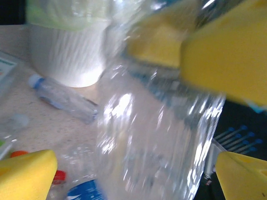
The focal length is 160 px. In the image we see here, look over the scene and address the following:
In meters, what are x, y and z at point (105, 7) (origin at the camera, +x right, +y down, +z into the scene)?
(-0.052, -0.173, 0.300)

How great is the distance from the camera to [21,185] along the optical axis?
67 millimetres

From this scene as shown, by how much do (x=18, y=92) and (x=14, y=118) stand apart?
0.112 metres

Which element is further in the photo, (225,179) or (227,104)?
(227,104)

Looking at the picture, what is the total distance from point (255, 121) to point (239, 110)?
5.8 centimetres

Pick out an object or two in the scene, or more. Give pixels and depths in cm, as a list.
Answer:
- white ribbed cap (69, 56): 39.0 cm
- blue cap (35, 81): 41.1 cm

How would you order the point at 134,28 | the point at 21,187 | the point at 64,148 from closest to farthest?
the point at 21,187
the point at 134,28
the point at 64,148

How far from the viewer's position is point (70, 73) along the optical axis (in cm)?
43.2

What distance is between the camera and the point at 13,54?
1.456 ft

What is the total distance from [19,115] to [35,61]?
0.210m

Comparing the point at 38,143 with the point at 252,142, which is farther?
the point at 252,142

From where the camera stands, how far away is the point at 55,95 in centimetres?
43.1

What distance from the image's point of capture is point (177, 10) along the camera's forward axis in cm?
13.4

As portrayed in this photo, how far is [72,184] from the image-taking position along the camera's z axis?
323 millimetres

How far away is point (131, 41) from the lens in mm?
141

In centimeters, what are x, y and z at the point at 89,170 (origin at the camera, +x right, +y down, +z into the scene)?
(-9.6, 15.5, 35.7)

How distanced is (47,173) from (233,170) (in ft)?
0.310

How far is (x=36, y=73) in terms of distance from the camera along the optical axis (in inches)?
17.44
